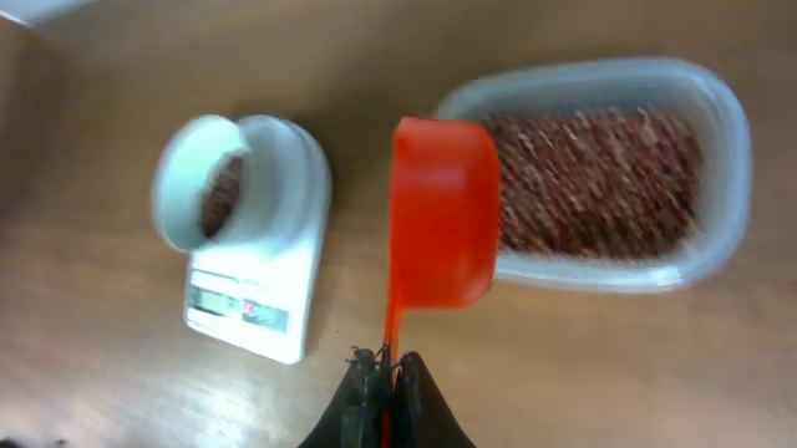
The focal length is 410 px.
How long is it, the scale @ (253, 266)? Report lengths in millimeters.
Somewhere around 222mm.
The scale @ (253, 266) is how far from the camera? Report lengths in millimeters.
About 384mm.
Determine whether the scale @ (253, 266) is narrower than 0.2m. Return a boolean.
True
